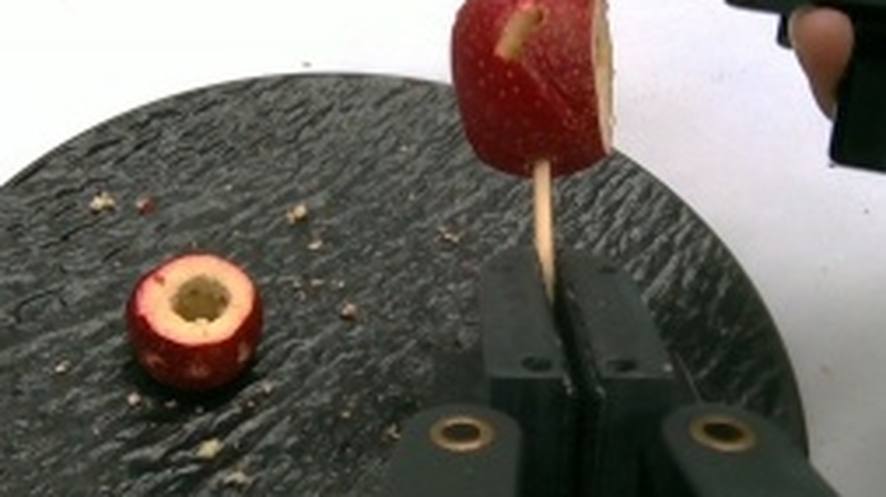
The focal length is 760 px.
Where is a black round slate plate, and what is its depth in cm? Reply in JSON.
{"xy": [43, 481], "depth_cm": 15.1}
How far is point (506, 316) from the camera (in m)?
0.09
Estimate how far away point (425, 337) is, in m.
0.20
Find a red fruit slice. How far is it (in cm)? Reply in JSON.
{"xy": [194, 313], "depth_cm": 17.6}
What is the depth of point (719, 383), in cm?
19.2
